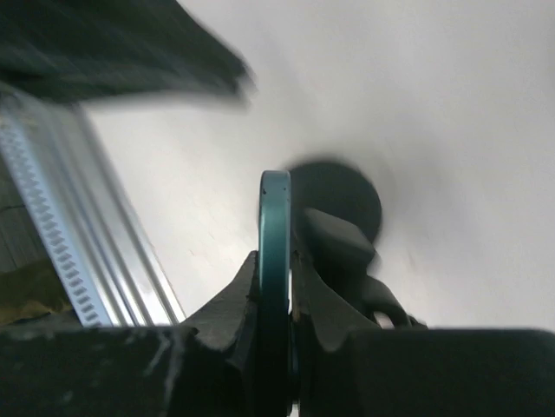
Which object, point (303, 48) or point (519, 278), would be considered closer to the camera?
point (519, 278)

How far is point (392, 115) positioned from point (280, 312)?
0.293 metres

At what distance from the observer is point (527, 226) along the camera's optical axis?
1.043ft

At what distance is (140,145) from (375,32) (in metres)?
0.267

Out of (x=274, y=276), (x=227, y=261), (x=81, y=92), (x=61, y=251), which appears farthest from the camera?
(x=61, y=251)

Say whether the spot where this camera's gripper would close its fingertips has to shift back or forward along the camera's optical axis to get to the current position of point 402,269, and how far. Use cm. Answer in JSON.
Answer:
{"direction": "forward", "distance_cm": 19.7}

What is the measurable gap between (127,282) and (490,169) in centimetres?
38.9

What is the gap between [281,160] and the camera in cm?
37.2

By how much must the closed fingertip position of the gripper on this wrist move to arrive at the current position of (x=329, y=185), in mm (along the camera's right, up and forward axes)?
(48, 41, 209)

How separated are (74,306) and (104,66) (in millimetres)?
416

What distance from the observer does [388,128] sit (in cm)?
34.5

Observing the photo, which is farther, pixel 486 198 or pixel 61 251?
pixel 61 251

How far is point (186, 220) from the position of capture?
0.401m

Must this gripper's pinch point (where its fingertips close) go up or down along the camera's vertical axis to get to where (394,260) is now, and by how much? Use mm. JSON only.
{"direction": "down", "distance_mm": 29}

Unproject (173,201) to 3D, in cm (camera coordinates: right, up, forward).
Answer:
(-11.2, 0.7, 40.4)

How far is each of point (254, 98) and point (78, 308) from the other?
32.0cm

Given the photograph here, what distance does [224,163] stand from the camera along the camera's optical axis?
387 millimetres

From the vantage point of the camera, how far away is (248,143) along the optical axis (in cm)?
38.0

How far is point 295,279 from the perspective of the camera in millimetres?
108

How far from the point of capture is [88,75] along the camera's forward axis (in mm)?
109

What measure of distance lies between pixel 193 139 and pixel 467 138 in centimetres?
26.5

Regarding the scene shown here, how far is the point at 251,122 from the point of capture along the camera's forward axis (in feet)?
1.241

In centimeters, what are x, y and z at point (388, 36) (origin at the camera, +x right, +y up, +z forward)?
(10.2, 15.8, 34.2)

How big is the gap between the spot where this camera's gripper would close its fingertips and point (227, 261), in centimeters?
24.9

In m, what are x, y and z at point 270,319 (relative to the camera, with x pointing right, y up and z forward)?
(-0.002, -0.023, 0.079)

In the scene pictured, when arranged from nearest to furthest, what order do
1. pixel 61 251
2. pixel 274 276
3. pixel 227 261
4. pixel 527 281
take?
pixel 274 276 < pixel 527 281 < pixel 227 261 < pixel 61 251
